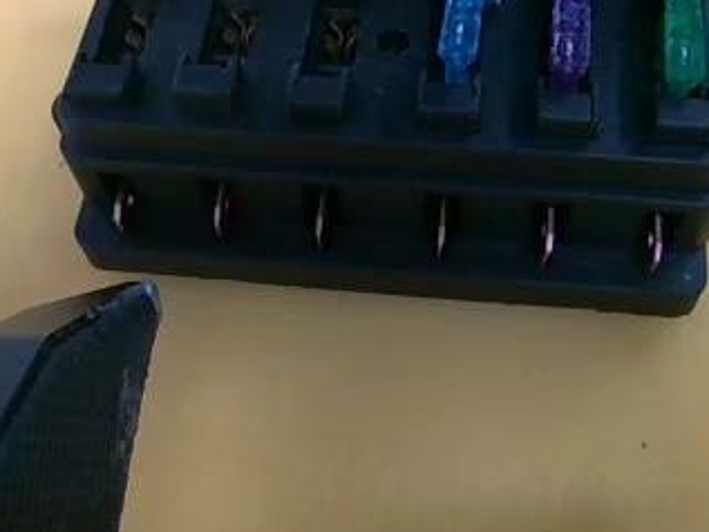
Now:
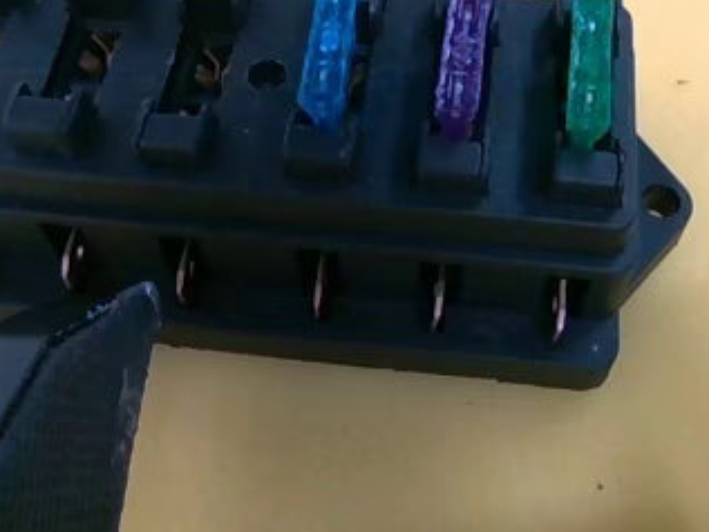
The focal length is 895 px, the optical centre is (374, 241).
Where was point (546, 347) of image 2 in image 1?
[644, 277]
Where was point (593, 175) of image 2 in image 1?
[690, 119]
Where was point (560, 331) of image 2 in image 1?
[656, 262]
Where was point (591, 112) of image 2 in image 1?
[686, 65]
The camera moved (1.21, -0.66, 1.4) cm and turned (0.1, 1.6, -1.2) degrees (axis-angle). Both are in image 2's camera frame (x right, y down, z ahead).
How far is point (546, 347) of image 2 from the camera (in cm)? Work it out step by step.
Same point in image 1: (644, 277)
Lens distortion: small
Without the rotation = (644, 277) rotated by (-0.1, -1.6, 1.2) degrees = (616, 284)
Parallax in x = 616 − 546 = 70 px
Pixels from centre = 616 − 374 = 242 px
Depth = (focal length × move right − pixels from centre × move ahead) ÷ parallax = (895 × 1.21 − 242 × 1.4) ÷ 70 = (1082.95 − 338.8) ÷ 70 = 744.15 ÷ 70 = 10.6 cm
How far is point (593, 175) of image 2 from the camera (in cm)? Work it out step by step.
Same point in image 1: (690, 119)
Lens distortion: small
Without the rotation = (690, 119) rotated by (-0.1, -1.6, 1.2) degrees = (665, 128)
Parallax in x = 665 − 593 = 72 px
Pixels from centre = 665 − 374 = 291 px
Depth = (focal length × move right − pixels from centre × move ahead) ÷ parallax = (895 × 1.21 − 291 × 1.4) ÷ 72 = (1082.95 − 407.4) ÷ 72 = 675.55 ÷ 72 = 9.4 cm
